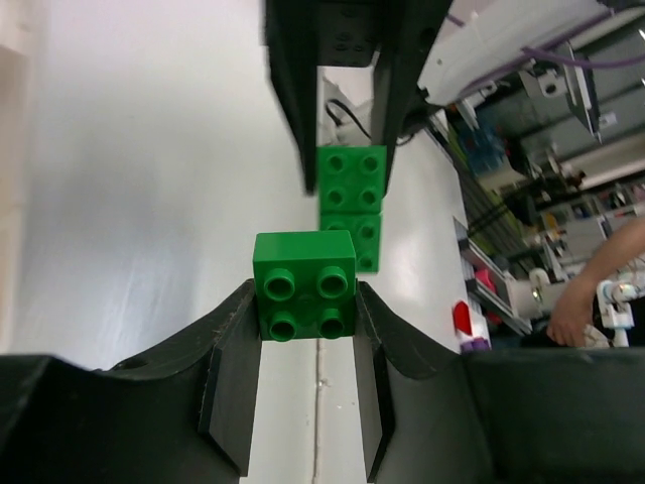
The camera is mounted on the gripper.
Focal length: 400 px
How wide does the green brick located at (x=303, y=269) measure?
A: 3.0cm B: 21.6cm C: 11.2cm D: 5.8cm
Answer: A
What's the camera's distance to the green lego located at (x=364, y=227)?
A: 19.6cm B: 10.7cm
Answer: A
